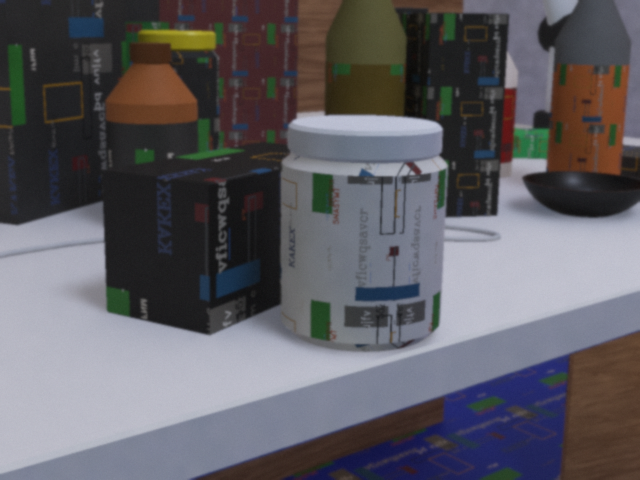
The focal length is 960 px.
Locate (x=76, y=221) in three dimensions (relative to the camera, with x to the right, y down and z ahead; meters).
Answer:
(-0.189, -0.014, 0.745)

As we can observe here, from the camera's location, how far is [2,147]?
71.6cm

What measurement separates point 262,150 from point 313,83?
154.0 cm

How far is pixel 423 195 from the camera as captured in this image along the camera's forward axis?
17.78 inches

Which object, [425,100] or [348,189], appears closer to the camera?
[348,189]

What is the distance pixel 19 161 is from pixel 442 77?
33.0cm

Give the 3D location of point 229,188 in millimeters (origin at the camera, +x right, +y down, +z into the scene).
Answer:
(-45, -26, 482)

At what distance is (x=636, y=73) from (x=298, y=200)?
11.665ft

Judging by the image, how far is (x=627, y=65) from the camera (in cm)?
85.2

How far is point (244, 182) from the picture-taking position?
492 millimetres

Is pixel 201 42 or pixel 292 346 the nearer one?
pixel 292 346

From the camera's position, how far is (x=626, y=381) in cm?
201.9

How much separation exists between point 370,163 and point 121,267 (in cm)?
15.1

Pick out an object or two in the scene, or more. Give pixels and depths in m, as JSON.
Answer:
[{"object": "box", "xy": [195, 237], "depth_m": 0.477}, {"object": "jar", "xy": [362, 231], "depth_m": 0.446}]

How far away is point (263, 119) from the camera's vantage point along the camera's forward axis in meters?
1.026

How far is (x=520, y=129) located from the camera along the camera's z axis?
1.188 m

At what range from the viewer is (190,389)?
41.5 centimetres

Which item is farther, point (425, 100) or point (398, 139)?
point (425, 100)
